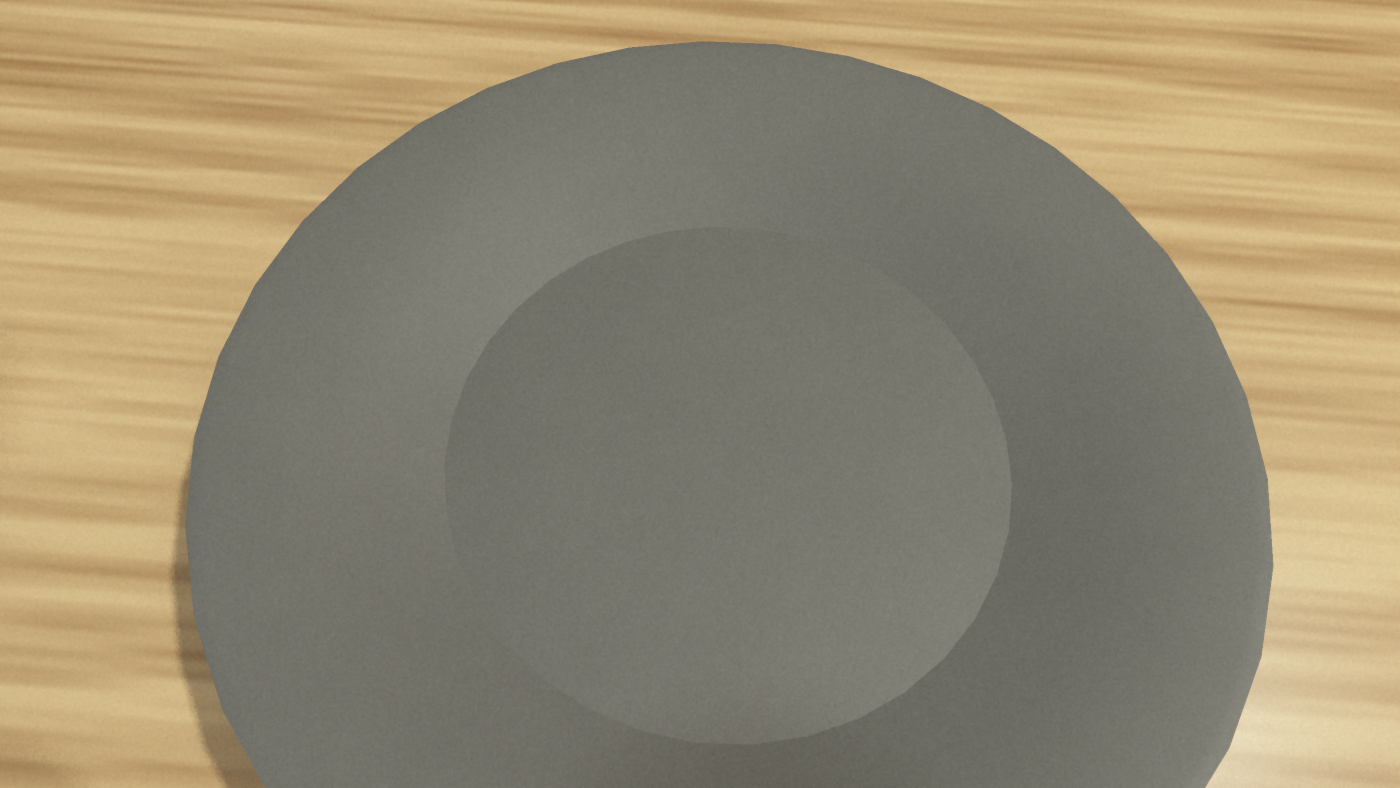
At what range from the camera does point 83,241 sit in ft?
0.79

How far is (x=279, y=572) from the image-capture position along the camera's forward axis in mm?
187

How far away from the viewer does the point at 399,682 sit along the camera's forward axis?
182mm

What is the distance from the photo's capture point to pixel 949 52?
277 mm

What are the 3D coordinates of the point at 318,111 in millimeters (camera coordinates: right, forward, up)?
(-97, 262, 72)

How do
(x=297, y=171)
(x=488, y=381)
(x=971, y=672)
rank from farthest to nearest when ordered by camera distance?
(x=297, y=171), (x=488, y=381), (x=971, y=672)

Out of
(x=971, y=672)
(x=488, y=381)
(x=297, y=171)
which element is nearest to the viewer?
(x=971, y=672)

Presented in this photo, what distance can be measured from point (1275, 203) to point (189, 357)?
0.26 meters

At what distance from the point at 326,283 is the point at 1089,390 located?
16.2cm

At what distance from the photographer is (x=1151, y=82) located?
273 millimetres

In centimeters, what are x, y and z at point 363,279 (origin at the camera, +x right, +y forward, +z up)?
(-7.2, 22.0, 2.4)

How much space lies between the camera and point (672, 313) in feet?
0.75

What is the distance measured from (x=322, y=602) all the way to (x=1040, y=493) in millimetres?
141

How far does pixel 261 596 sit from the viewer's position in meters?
0.18

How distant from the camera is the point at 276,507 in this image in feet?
0.63

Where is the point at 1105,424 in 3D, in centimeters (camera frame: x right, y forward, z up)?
(8.3, 21.0, -0.6)

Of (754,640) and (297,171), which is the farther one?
(297,171)

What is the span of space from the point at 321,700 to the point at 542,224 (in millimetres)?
113

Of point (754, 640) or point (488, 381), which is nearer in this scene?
point (754, 640)

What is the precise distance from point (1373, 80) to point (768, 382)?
0.631ft

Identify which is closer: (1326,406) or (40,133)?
(1326,406)

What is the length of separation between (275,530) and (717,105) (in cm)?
13.7

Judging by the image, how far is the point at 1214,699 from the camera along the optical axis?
17.6 centimetres
